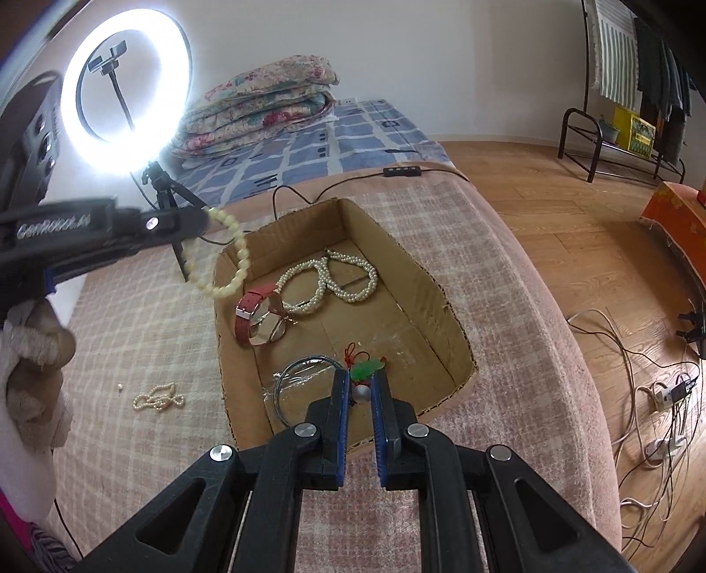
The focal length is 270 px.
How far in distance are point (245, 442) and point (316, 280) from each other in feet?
0.643

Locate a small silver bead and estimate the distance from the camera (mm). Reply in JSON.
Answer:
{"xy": [362, 393], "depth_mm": 135}

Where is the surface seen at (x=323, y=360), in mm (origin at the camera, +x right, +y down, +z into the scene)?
(-29, 49, 243)

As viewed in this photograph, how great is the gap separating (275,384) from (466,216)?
0.319 m

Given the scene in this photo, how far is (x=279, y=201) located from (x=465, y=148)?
133.0 cm

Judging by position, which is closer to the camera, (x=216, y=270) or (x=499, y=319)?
(x=499, y=319)

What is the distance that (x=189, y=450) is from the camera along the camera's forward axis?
0.208 meters

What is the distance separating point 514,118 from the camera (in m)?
1.192

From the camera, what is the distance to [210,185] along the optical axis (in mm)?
679

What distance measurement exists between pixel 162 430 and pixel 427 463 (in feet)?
0.987

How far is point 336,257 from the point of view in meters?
0.318

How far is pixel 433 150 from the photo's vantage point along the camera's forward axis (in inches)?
21.53

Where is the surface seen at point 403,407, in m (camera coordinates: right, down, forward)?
(0.017, 0.035, 0.089)

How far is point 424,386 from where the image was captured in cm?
21.0

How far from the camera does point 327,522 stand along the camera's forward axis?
161 mm

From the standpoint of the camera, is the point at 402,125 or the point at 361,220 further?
the point at 402,125

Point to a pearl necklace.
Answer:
(335, 282)

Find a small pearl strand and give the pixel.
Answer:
[159,396]

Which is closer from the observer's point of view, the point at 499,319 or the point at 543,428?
the point at 543,428

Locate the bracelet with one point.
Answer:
(230, 264)

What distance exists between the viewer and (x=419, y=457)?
0.068 m

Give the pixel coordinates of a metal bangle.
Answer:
(305,383)

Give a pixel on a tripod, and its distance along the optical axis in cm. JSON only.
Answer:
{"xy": [165, 195], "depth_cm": 32.8}
